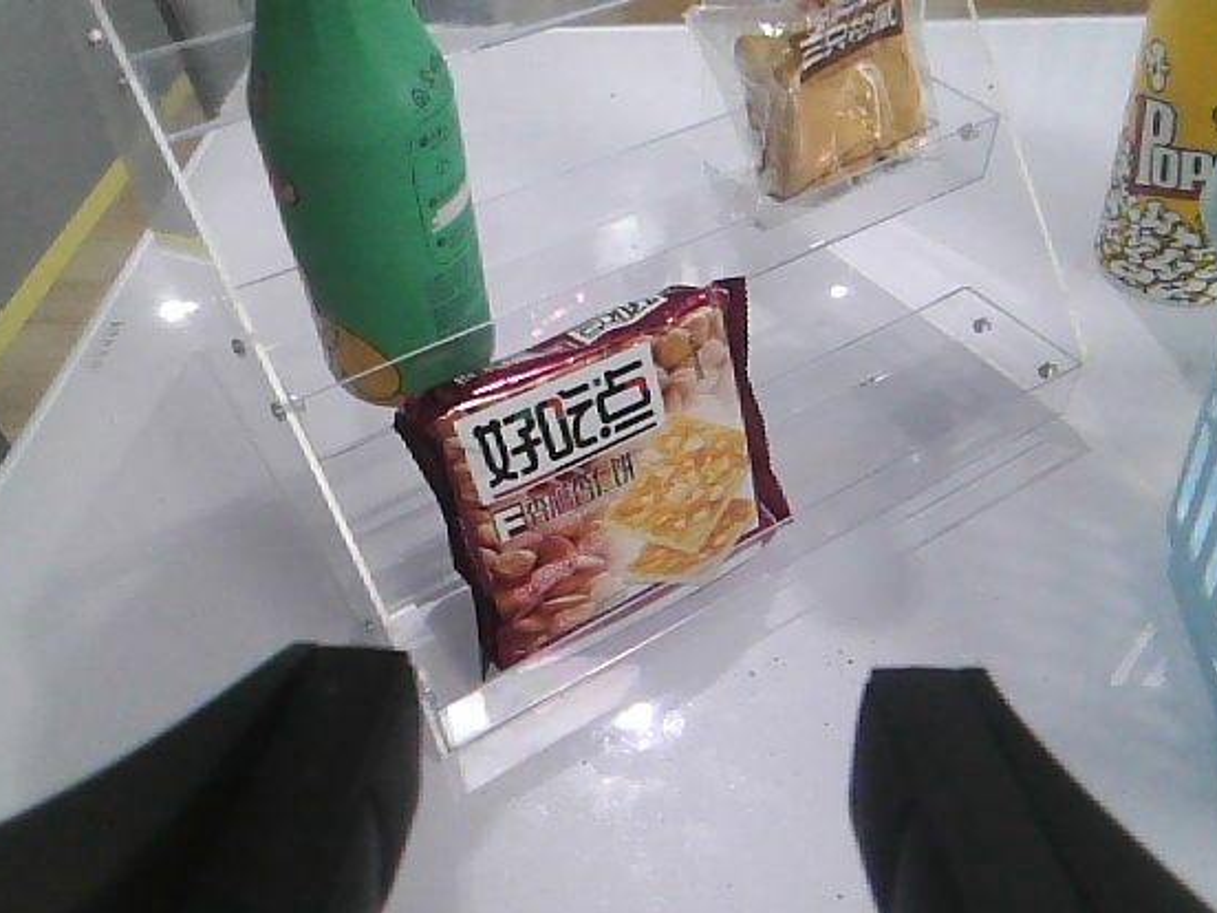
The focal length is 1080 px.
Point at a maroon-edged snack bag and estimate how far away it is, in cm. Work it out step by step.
Pixel: (598, 473)
Opposite edges: (448, 536), (756, 404)
Apparent size = √((756 - 448)² + (536 - 404)²) = 335 px
Real size ≈ 13.6 cm
Depth = focal length · real size / apparent size = 1080 · 13.6 / 335 = 43.8 cm
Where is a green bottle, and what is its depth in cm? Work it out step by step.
Pixel: (353, 115)
Opposite edges: (280, 210), (467, 179)
Apparent size = √((467 - 280)² + (210 - 179)²) = 190 px
Real size ≈ 6.2 cm
Depth = focal length · real size / apparent size = 1080 · 6.2 / 190 = 35.2 cm
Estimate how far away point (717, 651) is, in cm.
45.2
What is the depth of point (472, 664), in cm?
45.0
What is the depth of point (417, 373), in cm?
39.6
